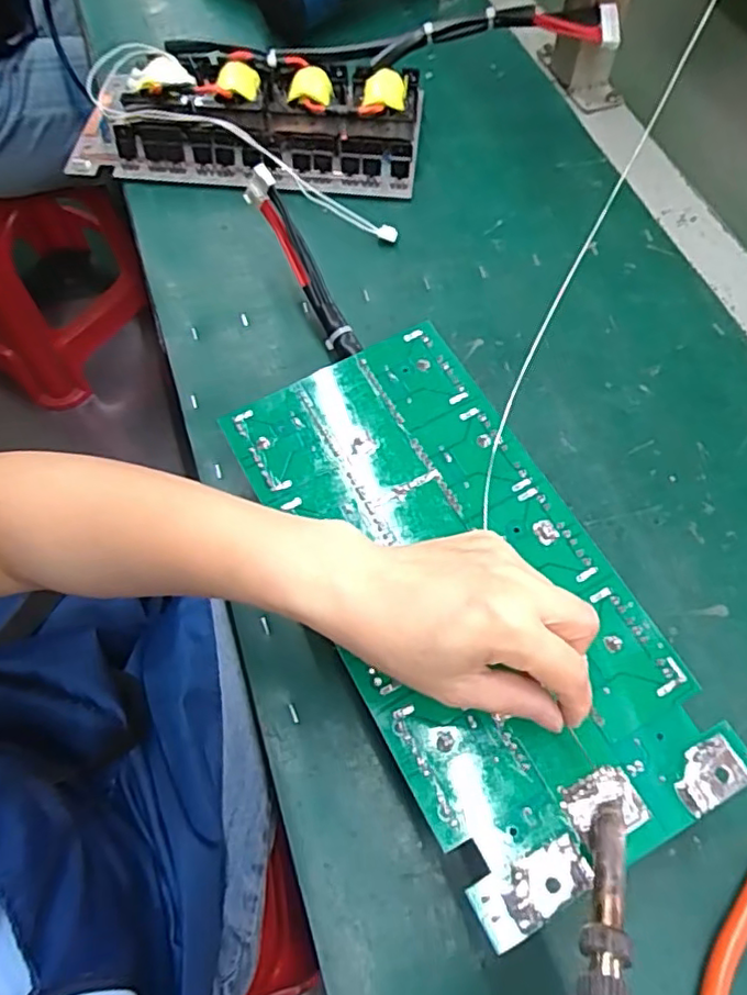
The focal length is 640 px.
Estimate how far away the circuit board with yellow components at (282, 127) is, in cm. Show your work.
Edges: (102, 100), (421, 123)
True span: about 26.6 cm
Span in the image = sqrt((421 - 102)^2 + (123 - 100)^2) = 320 px
Distance = focal length * true span / span in the image = 640 * 26.6 / 320 = 53.2 cm
